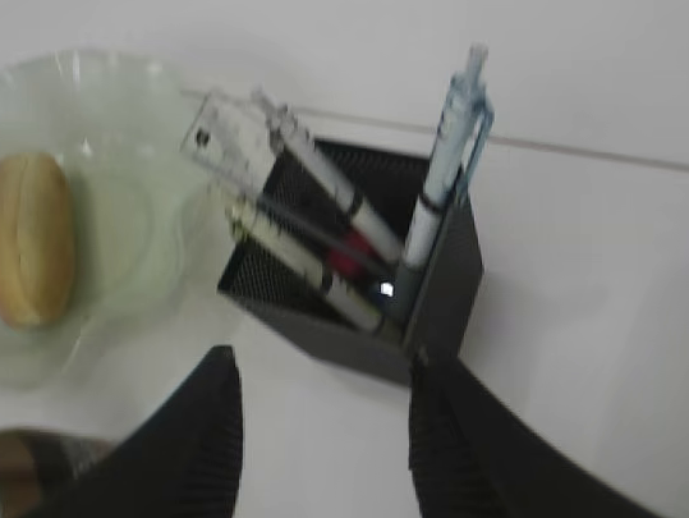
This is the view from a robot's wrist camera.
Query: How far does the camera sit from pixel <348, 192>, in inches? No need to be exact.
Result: 10 inches
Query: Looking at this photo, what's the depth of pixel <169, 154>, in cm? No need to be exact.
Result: 38 centimeters
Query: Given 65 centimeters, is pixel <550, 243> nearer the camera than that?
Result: Yep
